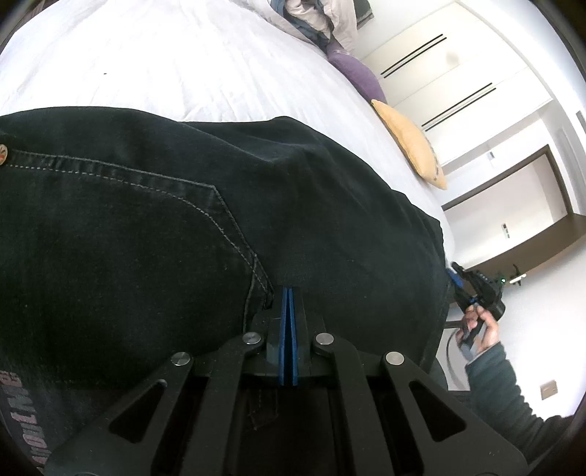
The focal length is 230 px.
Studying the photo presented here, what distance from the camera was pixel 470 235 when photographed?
6.969 ft

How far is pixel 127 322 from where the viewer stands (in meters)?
0.07

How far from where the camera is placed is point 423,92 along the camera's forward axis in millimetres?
1907

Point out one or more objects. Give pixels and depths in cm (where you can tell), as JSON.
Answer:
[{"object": "back pocket", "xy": [219, 204], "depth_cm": 11.3}, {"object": "white bed", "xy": [190, 63], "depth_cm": 17.6}, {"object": "yellow pillow", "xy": [414, 145], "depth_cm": 76.9}, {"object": "purple pillow", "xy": [357, 74], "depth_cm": 78.2}, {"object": "rivet", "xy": [2, 153]}, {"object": "black pants", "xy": [153, 234], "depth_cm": 8.9}]

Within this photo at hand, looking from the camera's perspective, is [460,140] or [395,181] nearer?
[395,181]

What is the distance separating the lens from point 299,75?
367 mm

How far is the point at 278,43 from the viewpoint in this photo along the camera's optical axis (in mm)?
418

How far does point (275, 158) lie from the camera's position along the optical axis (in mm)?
148

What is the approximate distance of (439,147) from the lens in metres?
2.09

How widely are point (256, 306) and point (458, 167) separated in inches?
120.43

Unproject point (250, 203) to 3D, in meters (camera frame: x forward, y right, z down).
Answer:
(0.125, -0.020, -0.019)

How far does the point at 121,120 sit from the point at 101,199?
4.7 cm

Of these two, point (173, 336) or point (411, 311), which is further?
point (411, 311)

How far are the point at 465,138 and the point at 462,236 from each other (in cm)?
118.7

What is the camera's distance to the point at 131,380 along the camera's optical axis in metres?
0.06

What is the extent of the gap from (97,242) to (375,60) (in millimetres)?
3188

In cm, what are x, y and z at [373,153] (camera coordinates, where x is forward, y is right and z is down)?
(43.7, 18.3, -18.0)

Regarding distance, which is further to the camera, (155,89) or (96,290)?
(155,89)
